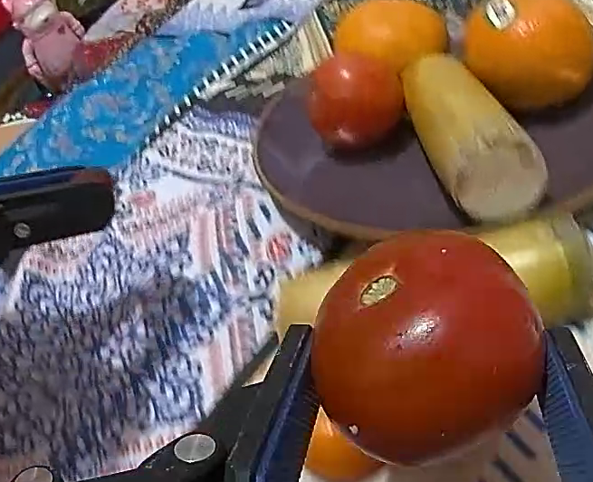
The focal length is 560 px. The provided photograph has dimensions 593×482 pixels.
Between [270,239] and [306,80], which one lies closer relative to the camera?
[270,239]

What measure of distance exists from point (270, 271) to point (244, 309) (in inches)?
0.82

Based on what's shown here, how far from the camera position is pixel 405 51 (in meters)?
0.269

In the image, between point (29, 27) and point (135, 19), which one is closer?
point (29, 27)

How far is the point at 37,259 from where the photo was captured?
0.288 m

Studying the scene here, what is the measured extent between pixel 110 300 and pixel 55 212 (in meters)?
0.089

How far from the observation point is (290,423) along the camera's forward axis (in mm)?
94

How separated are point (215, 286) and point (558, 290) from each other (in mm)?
145

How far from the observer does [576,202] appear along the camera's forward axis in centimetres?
18.4

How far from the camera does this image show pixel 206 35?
484mm

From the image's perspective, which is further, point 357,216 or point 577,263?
point 357,216

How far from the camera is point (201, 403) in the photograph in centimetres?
20.6

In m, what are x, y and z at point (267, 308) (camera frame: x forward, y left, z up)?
(0.232, 0.012, -0.028)

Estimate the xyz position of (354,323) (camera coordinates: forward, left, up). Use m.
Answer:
(0.102, -0.010, -0.015)

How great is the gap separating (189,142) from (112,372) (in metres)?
0.164

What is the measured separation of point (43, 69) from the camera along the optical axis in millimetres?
977

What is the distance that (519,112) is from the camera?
0.255 m

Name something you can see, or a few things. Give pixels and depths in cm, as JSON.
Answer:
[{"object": "large red tomato", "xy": [428, 345], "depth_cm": 9.3}]
